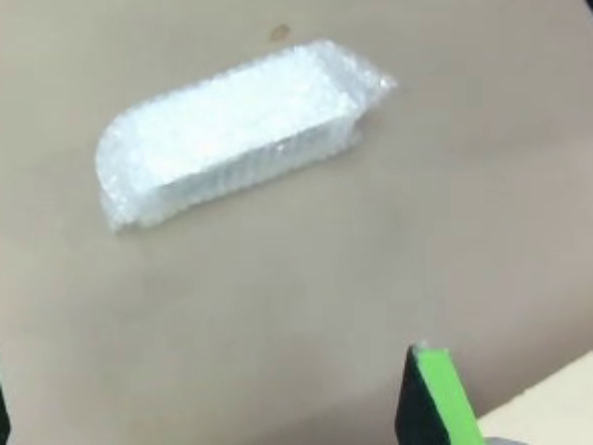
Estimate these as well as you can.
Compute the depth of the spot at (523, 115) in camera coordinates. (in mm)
512 mm or so.

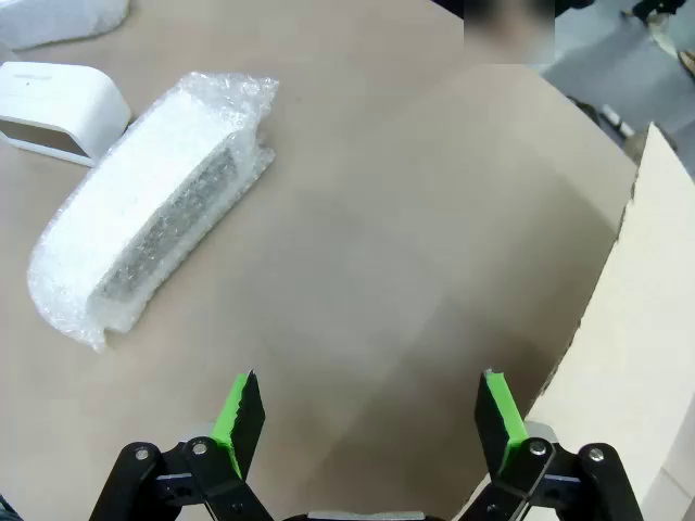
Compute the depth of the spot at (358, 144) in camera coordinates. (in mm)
275 mm or so.

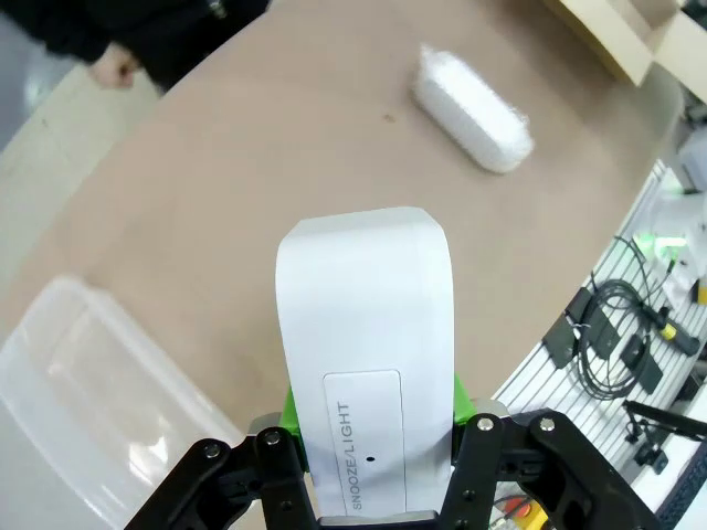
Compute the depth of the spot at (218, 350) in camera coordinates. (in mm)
464 mm or so.

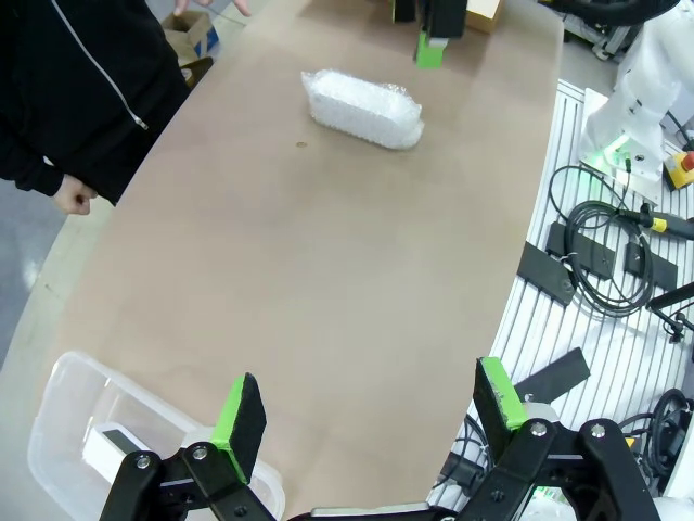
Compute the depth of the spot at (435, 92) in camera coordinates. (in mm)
593 mm or so.

